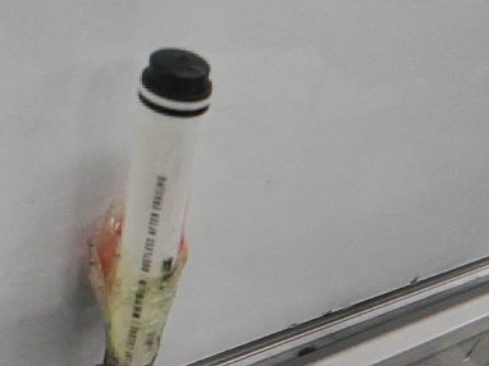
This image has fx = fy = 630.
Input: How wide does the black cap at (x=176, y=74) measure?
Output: 0.013 metres
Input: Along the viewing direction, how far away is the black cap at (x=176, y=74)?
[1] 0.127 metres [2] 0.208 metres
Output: 1
